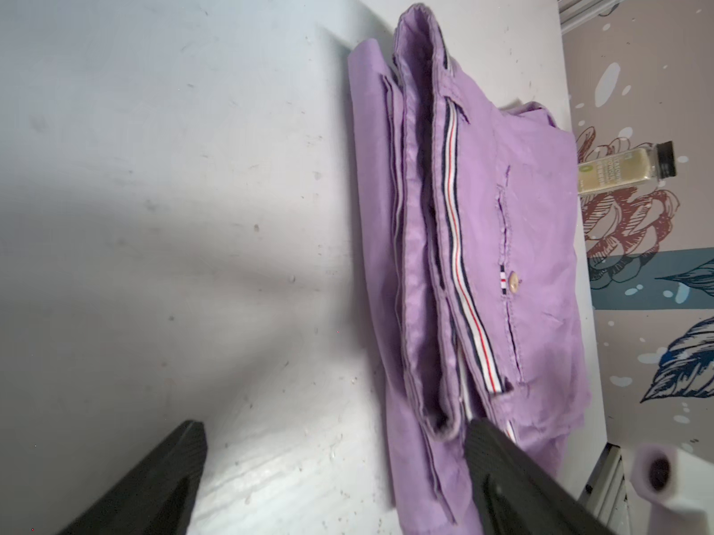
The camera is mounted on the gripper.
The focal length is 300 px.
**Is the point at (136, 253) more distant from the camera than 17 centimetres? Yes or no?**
no

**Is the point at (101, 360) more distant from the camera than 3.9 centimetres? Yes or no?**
yes

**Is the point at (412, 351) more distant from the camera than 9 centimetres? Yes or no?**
yes

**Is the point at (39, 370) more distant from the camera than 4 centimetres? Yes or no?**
yes

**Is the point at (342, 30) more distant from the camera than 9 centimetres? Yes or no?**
yes

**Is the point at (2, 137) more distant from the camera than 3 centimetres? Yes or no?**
yes

